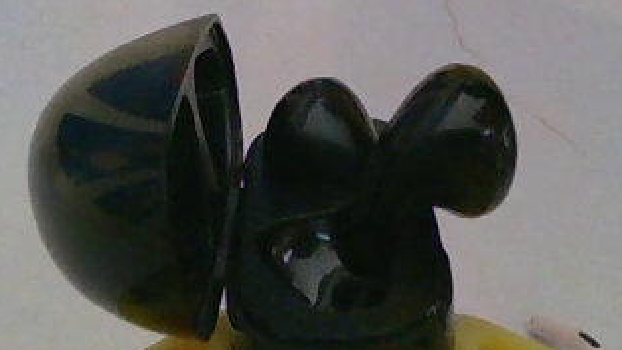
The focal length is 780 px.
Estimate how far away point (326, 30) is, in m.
0.387
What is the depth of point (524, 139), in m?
0.333
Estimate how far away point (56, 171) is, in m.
0.064
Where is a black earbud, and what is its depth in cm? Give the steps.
Location: (445, 155)
Opposite edges: (355, 198), (511, 116)
Span in pixels = √((511 − 355)² + (198 − 116)²) = 176 px
True span ≈ 1.7 cm
Depth = focal length × true span / span in pixels = 780 × 1.7 / 176 = 7.5 cm
